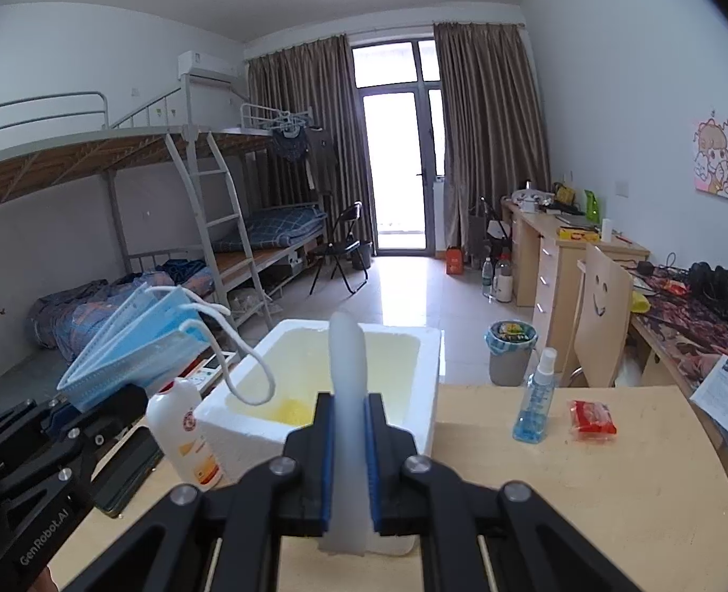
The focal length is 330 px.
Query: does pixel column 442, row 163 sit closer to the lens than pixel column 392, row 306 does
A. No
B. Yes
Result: A
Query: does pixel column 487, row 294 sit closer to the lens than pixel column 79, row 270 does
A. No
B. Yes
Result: A
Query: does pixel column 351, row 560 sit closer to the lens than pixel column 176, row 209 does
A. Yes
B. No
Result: A
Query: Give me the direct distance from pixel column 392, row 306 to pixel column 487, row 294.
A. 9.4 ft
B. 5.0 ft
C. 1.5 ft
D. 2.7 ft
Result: D
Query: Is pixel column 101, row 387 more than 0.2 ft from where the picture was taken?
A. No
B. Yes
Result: B
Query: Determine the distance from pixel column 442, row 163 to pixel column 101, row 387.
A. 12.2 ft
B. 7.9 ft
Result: A
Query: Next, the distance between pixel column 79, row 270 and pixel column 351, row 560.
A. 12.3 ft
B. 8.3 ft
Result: B
